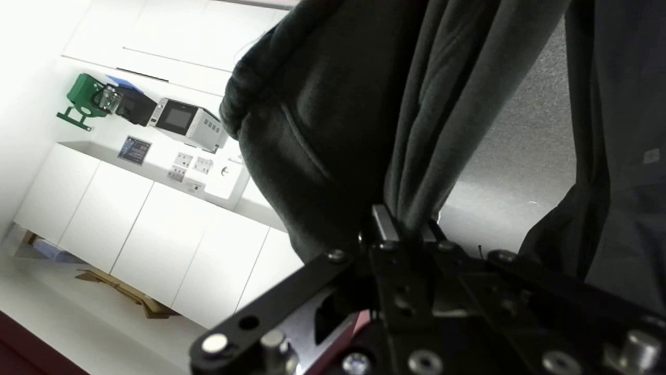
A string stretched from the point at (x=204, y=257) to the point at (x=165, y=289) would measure 349 millimetres.
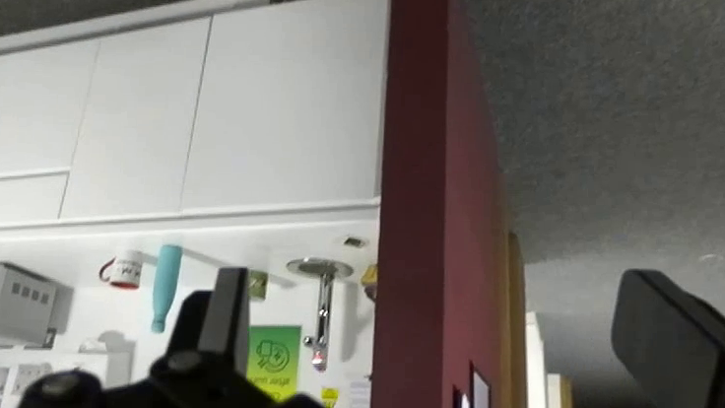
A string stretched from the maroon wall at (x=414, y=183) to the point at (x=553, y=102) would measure 1378 millimetres.
